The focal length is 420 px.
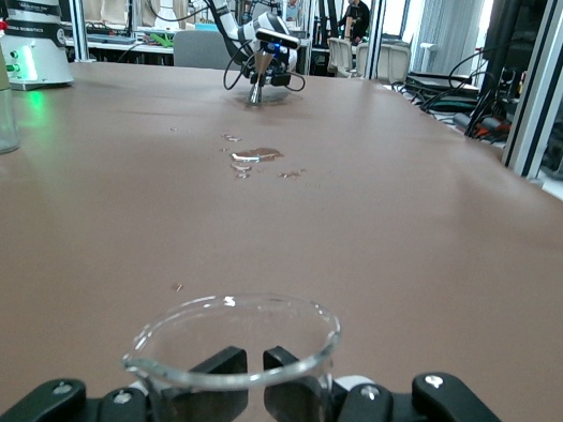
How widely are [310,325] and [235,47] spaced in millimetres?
917

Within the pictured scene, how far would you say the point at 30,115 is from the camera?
77.7 centimetres

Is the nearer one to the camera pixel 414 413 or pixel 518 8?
pixel 414 413

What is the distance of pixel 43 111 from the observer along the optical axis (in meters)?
0.812

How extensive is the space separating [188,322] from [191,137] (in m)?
0.497

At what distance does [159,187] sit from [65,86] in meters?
0.776

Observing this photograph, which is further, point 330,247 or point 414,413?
point 330,247

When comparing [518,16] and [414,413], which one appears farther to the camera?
[518,16]

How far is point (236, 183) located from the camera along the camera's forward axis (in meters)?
0.529

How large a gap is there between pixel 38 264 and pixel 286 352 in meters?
0.276

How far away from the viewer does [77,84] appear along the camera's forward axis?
1.130m

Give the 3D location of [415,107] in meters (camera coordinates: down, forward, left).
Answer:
(-0.294, 1.168, -0.381)

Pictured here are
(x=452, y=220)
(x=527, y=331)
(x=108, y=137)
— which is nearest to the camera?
(x=527, y=331)

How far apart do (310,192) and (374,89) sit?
1.050 m

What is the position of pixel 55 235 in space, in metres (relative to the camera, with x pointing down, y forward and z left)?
(0.022, 0.381, 0.208)

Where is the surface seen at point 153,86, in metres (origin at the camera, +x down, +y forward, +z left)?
(-0.360, 1.189, 0.368)

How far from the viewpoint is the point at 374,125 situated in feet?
2.973

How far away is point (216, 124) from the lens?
0.814 meters

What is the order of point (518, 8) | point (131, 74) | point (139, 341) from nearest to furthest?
point (139, 341) → point (518, 8) → point (131, 74)

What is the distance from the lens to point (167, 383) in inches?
4.31

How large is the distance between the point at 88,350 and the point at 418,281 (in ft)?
0.838

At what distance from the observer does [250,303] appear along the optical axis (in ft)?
0.955

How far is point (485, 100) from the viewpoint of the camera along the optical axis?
953mm
